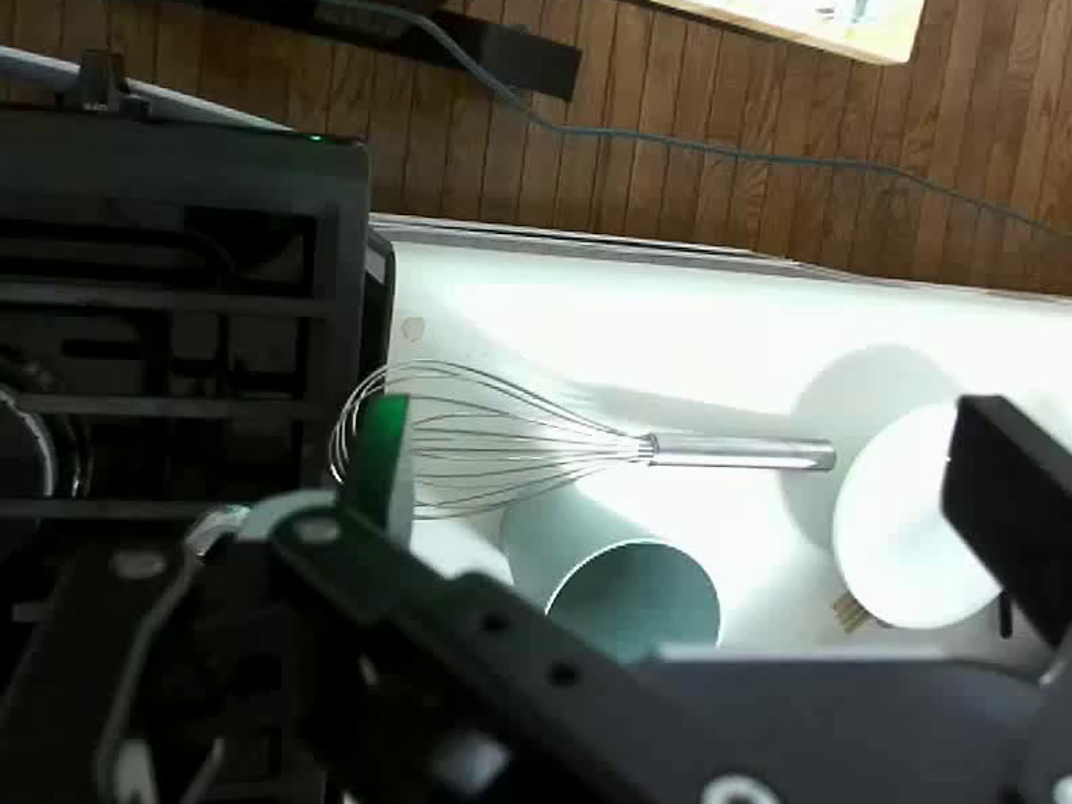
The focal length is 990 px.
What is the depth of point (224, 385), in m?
0.502
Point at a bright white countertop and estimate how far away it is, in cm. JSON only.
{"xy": [542, 305], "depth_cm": 53.6}
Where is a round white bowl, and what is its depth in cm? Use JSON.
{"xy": [900, 527], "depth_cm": 58.6}
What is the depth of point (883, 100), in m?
1.574
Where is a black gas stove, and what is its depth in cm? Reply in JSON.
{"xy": [27, 154], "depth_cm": 43.7}
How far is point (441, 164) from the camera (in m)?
1.378
